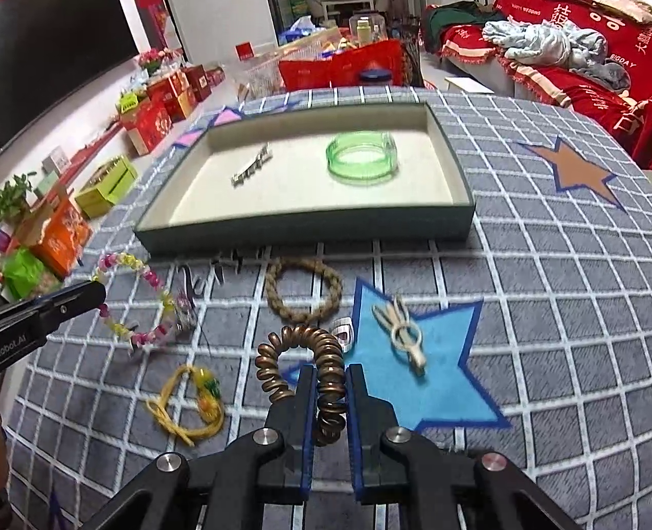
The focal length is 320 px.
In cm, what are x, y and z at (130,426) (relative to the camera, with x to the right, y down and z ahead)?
(-13.7, 10.8, 16.6)

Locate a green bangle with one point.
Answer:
[362, 157]

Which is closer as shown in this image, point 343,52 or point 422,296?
point 422,296

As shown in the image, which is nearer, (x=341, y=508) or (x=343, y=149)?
(x=341, y=508)

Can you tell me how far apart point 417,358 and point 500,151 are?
0.929 ft

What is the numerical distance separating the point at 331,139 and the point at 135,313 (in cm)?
28.2

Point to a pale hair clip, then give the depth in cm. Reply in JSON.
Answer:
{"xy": [403, 333], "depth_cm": 18.4}

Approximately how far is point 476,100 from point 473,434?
1.593 ft

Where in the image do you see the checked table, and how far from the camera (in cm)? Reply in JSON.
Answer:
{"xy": [567, 275], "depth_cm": 19.3}

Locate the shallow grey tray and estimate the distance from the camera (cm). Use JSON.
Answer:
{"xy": [316, 226], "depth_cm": 23.3}

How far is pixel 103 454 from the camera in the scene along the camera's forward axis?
0.498 feet

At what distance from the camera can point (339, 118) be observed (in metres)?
0.363

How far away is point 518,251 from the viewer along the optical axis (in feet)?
0.706

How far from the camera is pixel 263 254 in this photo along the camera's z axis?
25.0 cm

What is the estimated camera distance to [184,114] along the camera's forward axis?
222.0 centimetres

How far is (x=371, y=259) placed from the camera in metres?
0.230

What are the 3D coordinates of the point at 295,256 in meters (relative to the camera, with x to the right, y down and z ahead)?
(-0.024, -0.007, 0.243)

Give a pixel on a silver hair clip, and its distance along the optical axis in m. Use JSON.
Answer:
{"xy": [253, 168], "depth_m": 0.333}

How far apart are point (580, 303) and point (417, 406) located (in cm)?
15.1

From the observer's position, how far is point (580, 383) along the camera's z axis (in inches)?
5.54

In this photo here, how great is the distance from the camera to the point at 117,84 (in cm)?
197.5

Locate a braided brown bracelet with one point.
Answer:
[303, 287]

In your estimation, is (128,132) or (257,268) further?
(128,132)
